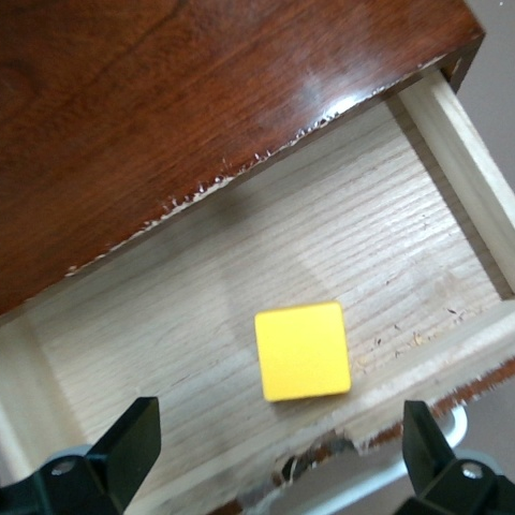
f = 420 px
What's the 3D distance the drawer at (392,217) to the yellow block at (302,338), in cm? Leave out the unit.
10.5
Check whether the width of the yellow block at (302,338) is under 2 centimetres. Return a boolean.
false
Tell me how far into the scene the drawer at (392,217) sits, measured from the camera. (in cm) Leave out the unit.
27.8
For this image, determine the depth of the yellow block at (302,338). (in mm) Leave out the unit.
229
